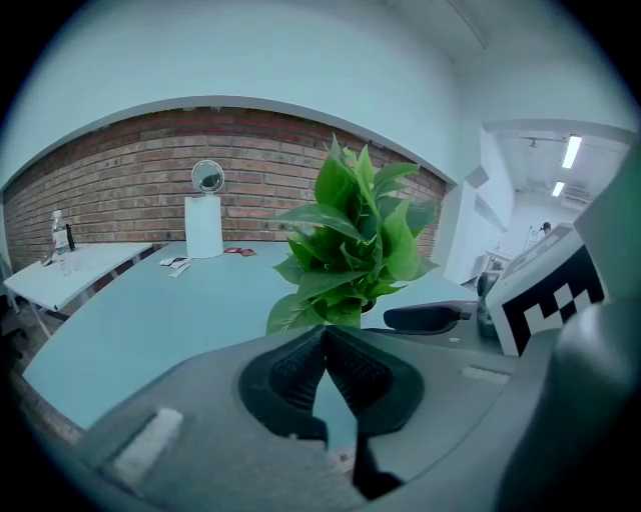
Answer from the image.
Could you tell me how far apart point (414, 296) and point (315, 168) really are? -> 0.733 metres
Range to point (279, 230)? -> 0.766 metres
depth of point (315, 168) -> 0.734 metres
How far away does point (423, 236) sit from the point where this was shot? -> 1.230 metres
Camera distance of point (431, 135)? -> 0.788 metres
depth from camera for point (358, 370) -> 0.071 metres
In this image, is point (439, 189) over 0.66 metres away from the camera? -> yes
